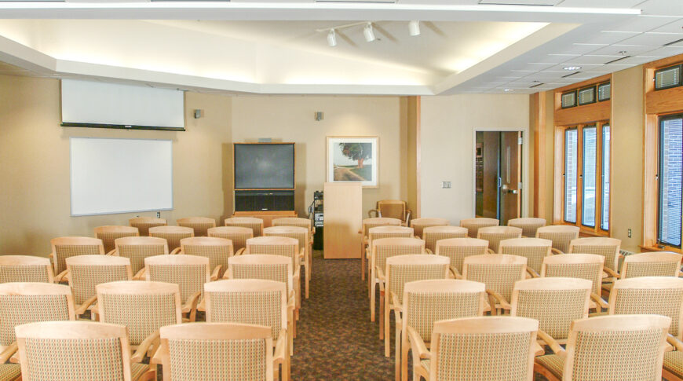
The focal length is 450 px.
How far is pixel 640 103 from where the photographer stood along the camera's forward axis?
22.8 feet

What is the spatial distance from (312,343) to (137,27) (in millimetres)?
7266

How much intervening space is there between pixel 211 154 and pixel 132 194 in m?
1.96

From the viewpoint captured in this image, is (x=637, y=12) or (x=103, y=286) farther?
(x=637, y=12)

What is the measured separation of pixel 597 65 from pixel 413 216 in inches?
188

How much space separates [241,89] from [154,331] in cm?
732

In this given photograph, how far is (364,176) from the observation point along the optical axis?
36.0 feet

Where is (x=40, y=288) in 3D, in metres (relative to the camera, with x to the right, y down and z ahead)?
(-1.99, 0.65, 2.97)

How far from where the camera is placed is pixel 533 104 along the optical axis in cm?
991

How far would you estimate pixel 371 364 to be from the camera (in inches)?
157

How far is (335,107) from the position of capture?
10859mm

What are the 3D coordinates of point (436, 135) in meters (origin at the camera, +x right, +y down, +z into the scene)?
(2.13, -1.24, 10.10)

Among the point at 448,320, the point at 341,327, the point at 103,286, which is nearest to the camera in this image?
the point at 448,320

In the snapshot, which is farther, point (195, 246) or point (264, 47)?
point (264, 47)

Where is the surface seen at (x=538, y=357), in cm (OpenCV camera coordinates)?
(134, 114, 306)

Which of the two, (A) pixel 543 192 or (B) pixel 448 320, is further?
(A) pixel 543 192

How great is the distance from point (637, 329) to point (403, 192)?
8779 millimetres

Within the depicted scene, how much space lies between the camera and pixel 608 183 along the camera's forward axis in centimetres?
795

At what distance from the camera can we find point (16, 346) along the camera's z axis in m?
2.82

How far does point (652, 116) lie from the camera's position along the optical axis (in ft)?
22.4

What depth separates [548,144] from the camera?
32.0ft

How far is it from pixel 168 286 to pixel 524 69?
6.50m

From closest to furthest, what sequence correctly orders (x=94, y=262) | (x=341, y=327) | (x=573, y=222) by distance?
(x=94, y=262)
(x=341, y=327)
(x=573, y=222)
